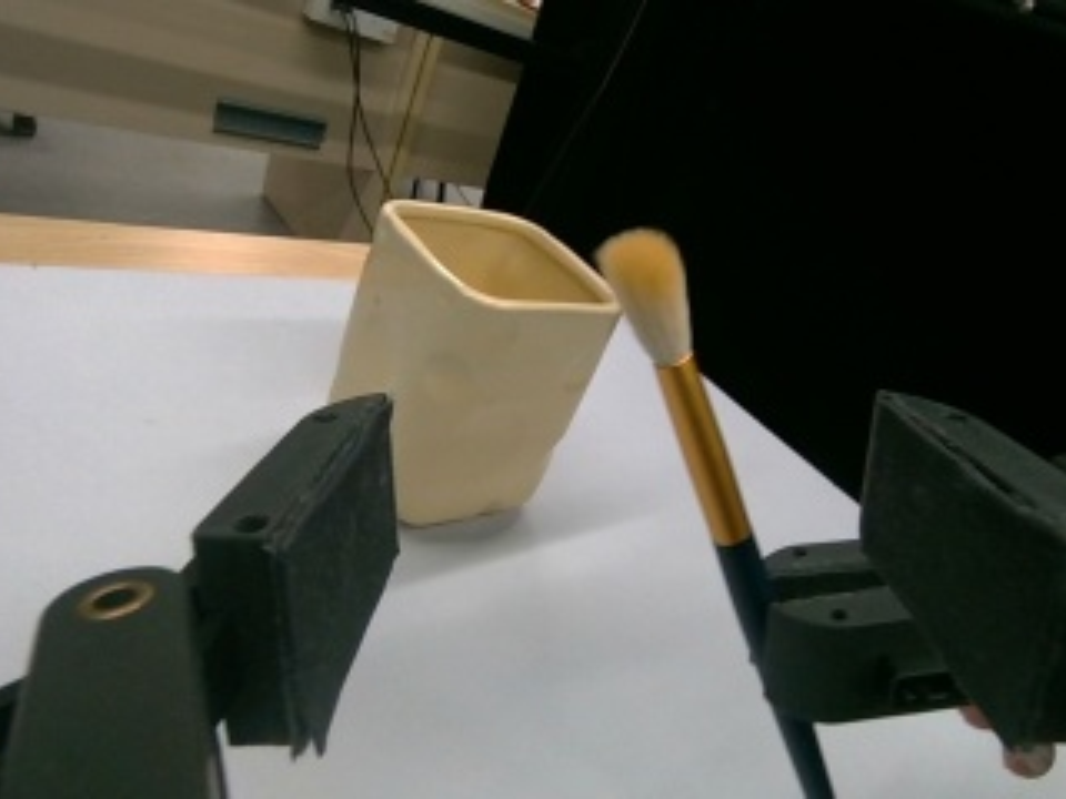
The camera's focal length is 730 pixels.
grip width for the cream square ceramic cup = 9.7 cm
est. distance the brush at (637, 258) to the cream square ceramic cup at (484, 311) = 13.5 cm
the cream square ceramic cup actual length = 13.6 cm
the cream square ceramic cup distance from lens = 23.6 cm
